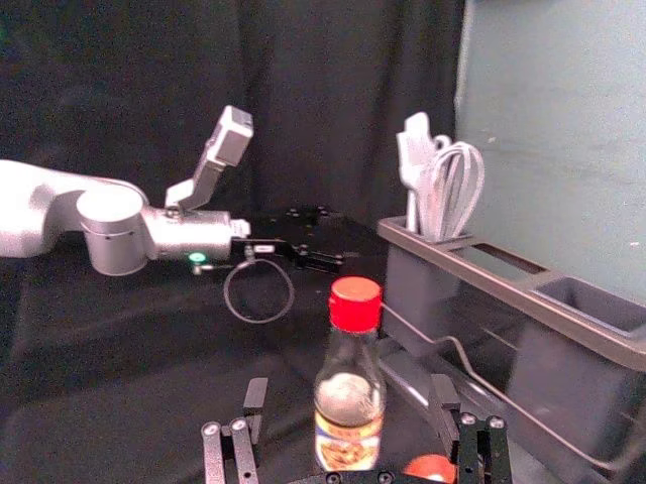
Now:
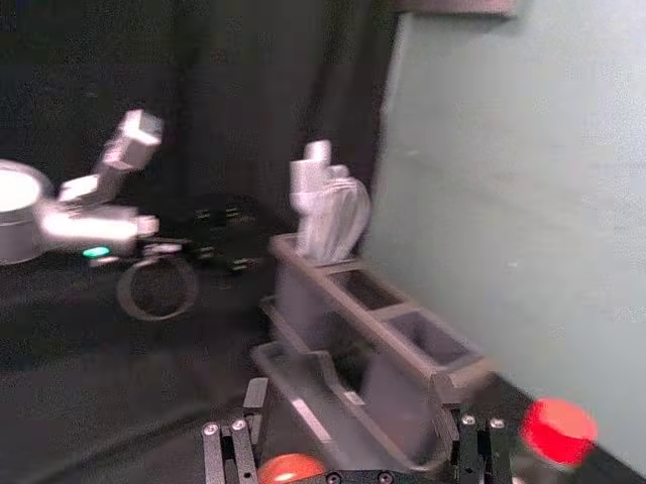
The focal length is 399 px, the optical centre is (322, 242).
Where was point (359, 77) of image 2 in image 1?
[427, 69]
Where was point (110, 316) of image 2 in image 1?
[215, 323]
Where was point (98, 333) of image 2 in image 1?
[206, 340]
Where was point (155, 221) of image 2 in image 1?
[247, 224]
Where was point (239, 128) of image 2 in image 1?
[311, 138]
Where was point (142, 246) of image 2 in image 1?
[240, 249]
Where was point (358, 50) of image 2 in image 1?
[424, 42]
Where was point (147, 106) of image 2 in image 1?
hidden
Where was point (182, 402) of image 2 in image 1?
[300, 404]
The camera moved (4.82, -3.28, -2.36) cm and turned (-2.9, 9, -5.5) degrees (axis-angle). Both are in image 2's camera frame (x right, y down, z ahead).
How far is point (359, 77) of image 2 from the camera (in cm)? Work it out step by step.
In image 1: (427, 69)
Lens distortion: small
Without the rotation = (427, 69) rotated by (2.9, -9, 5.5) degrees = (381, 58)
Shift in x = 381 - 359 = 22 px
Pixels from centre = 381 - 322 = 59 px
Depth = (focal length * move right - pixels from centre * move ahead) / shift = (399 * 4.82 - 59 * (-2.36)) / 22 = (1923.18 - (-139.24)) / 22 = 2062.42 / 22 = 93.7 cm
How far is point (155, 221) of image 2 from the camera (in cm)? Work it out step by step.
In image 1: (247, 224)
Lens distortion: small
Without the rotation = (247, 224) rotated by (2.9, -9, 5.5) degrees = (182, 192)
Shift in y = 192 - 221 = -29 px
Pixels from centre = 192 - 242 = -50 px
Depth = (focal length * move down - pixels from centre * move ahead) / shift = (399 * (-3.28) - (-50) * (-2.36)) / (-29) = (-1308.72 - 118) / (-29) = -1426.72 / (-29) = 49.2 cm
